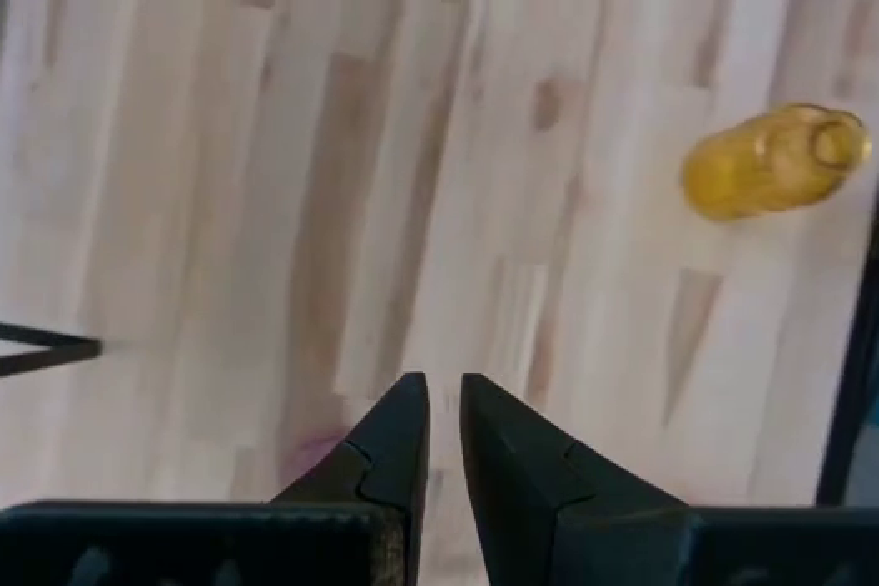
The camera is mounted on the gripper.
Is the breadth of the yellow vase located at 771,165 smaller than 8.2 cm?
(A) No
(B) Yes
(B) Yes
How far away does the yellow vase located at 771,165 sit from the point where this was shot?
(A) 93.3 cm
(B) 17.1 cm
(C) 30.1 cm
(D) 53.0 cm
(C) 30.1 cm
